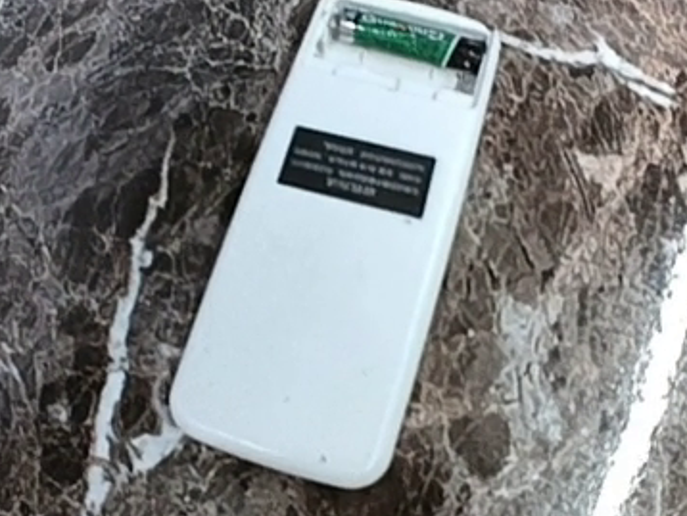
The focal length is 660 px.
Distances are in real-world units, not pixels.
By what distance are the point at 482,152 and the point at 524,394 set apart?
6.8 cm

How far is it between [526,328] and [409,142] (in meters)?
0.057

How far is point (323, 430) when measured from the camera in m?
0.144

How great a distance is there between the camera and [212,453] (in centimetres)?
16.0

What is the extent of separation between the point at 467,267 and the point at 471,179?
2.5cm

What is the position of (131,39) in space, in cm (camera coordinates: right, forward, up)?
(-6.9, 19.8, 7.1)

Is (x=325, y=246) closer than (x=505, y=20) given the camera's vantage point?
Yes

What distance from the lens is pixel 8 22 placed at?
204 mm

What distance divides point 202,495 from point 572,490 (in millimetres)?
94

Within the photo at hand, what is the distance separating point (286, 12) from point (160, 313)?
0.333 feet

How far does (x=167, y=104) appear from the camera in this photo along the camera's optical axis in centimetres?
19.0

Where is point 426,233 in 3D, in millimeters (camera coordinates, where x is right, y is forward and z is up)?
(20, 156, 6)

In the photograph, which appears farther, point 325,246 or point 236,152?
point 236,152

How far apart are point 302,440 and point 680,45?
0.171m

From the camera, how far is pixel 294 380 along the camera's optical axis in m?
0.147

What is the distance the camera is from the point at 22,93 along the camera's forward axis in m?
0.194

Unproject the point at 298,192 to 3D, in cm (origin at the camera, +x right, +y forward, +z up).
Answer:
(-1.1, 16.0, 1.6)

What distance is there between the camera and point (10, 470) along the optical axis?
0.523 ft

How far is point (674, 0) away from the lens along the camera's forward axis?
197 mm

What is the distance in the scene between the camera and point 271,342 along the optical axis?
0.150 m

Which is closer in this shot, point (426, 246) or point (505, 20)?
point (426, 246)
